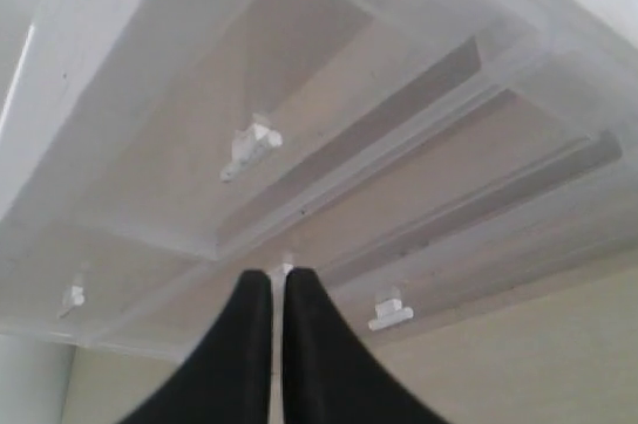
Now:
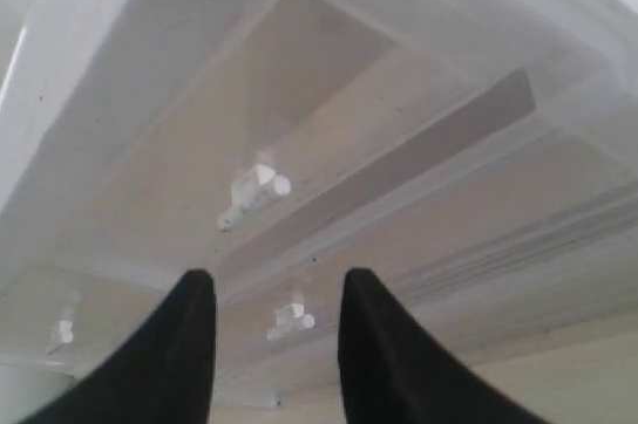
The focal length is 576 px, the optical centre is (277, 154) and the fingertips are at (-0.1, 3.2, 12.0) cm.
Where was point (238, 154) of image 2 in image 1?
[238, 115]
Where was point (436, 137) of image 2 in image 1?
[405, 98]
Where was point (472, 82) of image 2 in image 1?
[433, 49]
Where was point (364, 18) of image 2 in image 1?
out of view
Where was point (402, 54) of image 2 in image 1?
[377, 28]
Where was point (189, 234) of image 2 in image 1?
[194, 192]
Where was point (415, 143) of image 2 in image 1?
[388, 104]
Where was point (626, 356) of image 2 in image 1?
[579, 305]
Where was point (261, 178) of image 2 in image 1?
[258, 134]
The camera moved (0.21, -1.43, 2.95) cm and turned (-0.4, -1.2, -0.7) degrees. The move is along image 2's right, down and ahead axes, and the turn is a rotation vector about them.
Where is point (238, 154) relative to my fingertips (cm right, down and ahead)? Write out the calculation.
Same point in image 1: (238, 115)
Lens distortion: small
Without the rotation = (238, 115) rotated by (0.4, 1.2, 0.7) degrees = (251, 111)
Shift in y = 111 - 154 = -43 px
Pixels from centre = 111 - 154 = -43 px
Depth = (focal length × move down - pixels from centre × move ahead) / shift = (576 × (-1.43) - (-43) × 2.95) / (-43) = (-823.68 - (-126.85)) / (-43) = -696.83 / (-43) = 16.2 cm
Right of the camera = (x - centre x) × depth / focal length = (238 - 277) × 16.2 / 576 = -1.1 cm
Down from the camera = (y - centre y) × depth / focal length = (154 - 154) × 16.2 / 576 = 0.0 cm
From the fingertips = (right, down, depth) - fingertips = (-1.1, 0.0, 16.2) - (-0.1, 3.2, 12.0) = (-1.0, -3.2, 4.2) cm
Would the fingertips close on that exact spot? no
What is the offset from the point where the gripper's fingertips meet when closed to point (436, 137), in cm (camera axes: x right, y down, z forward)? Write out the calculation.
Same point in image 1: (405, 98)
Lens distortion: small
Without the rotation = (405, 98) rotated by (0.4, 1.2, 0.7) degrees = (419, 95)
Shift in y = 95 - 137 = -42 px
Pixels from centre = 95 - 154 = -59 px
Depth = (focal length × move down - pixels from centre × move ahead) / shift = (576 × (-1.43) - (-59) × 2.95) / (-42) = (-823.68 - (-174.05)) / (-42) = -649.63 / (-42) = 15.5 cm
Right of the camera = (x - centre x) × depth / focal length = (436 - 277) × 15.5 / 576 = 4.3 cm
Down from the camera = (y - centre y) × depth / focal length = (137 - 154) × 15.5 / 576 = -0.5 cm
From the fingertips = (right, down, depth) - fingertips = (4.3, -0.5, 15.5) - (-0.1, 3.2, 12.0) = (4.4, -3.7, 3.5) cm
Would the fingertips close on that exact spot? no
